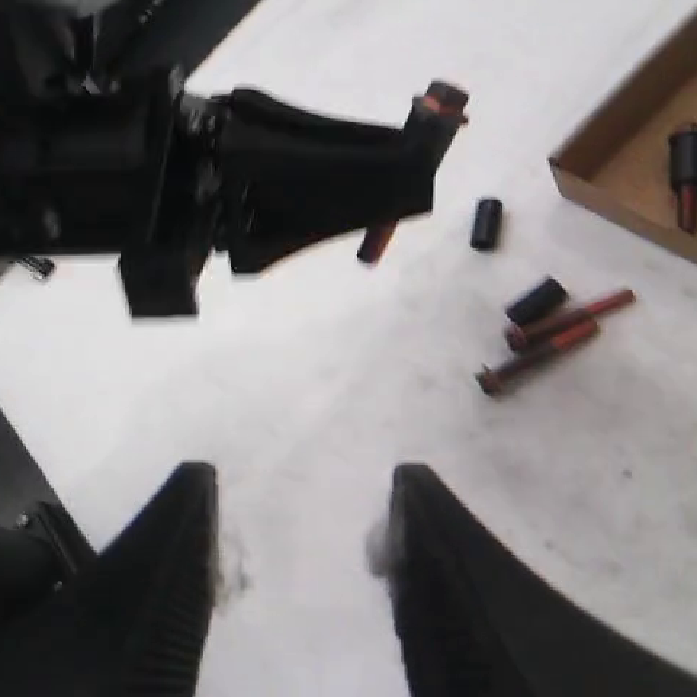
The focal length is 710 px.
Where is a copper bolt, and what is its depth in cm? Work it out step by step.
Location: (520, 337)
Endpoints: (506, 341), (634, 298)
Span in the image = sqrt((634 - 506)**2 + (341 - 298)**2) = 135 px
True span ~ 7.6 cm
Depth = focal length * true span / span in the image = 710 * 7.6 / 135 = 40.0 cm
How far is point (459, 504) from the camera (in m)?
0.099
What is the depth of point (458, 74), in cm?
57.9
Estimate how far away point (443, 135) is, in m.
0.241
